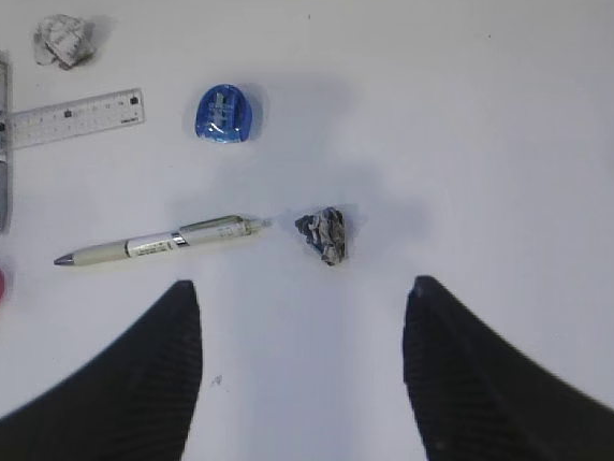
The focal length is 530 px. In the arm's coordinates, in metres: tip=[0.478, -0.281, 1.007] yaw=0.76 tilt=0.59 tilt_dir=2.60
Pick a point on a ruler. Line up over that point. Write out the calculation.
Ruler: at (114, 111)
Spot straight below the gripper: (353, 270)
Gap right in the image ≈ -0.176 m
Gap up in the image ≈ 0.119 m
Image right, in the arm's axes = (cos(yaw), sin(yaw)) = (cos(0.76), sin(0.76)) = (0.725, 0.689)
Image up, in the arm's axes = (-sin(yaw), cos(yaw)) = (-0.689, 0.725)
Move = gap right · image right + gap up · image up = -0.176 · (0.725, 0.689) + 0.119 · (-0.689, 0.725) = (-0.210, -0.035) m
Goal = tip + move = (0.478, -0.281) + (-0.210, -0.035) = (0.268, -0.316) m
Length of the move = √((-0.210)² + (-0.035)²) = 0.213 m
Lined up already (within 0.02 m)? 0.213 ≥ 0.02, so no
